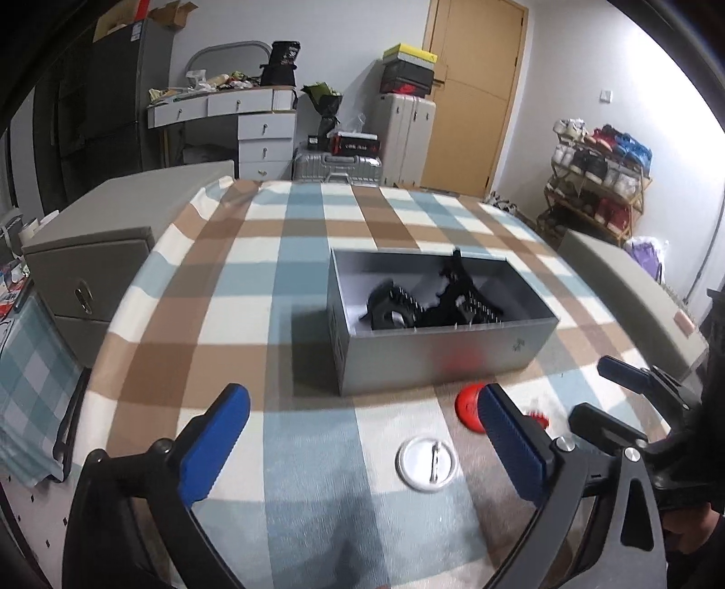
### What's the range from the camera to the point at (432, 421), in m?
The point at (432, 421) has a depth from the camera of 0.186 meters.

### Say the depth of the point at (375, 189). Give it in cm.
The range from the camera to the point at (375, 189) is 57.3 centimeters.

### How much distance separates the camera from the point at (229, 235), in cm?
Relative to the camera, the point at (229, 235) sits at a depth of 34.7 centimeters.

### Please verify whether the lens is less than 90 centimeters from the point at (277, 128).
No

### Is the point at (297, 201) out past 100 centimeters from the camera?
No

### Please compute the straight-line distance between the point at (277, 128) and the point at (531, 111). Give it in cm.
The direct distance between the point at (277, 128) and the point at (531, 111) works out to 202.8 centimeters.

